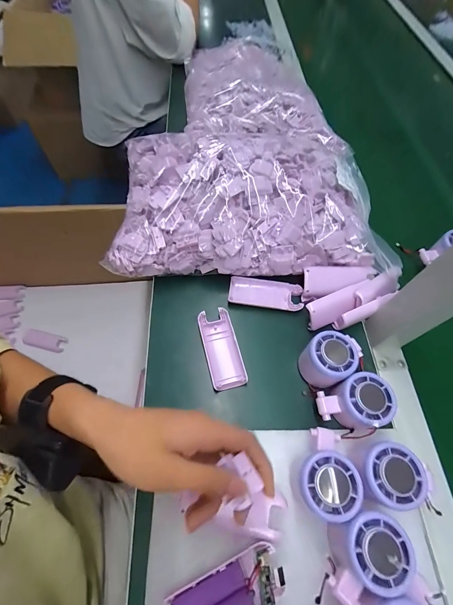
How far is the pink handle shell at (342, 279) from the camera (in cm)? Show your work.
Edges: (303, 273), (376, 273)
Real size ≈ 10.4 cm
Apparent size = 376 - 303 = 73 px
Focal length ≈ 290 px
Distance = focal length * real size / apparent size = 290 * 10.4 / 73 = 41.3 cm
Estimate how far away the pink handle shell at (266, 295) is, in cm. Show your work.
Edges: (228, 293), (304, 304)
Real size ≈ 11.2 cm
Apparent size = sqrt((304 - 228)^2 + (304 - 293)^2) = 77 px
Distance = focal length * real size / apparent size = 290 * 11.2 / 77 = 42.2 cm
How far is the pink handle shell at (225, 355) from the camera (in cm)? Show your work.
Edges: (218, 307), (237, 387)
Real size ≈ 10.7 cm
Apparent size = sqrt((237 - 218)^2 + (387 - 307)^2) = 82 px
Distance = focal length * real size / apparent size = 290 * 10.7 / 82 = 37.8 cm
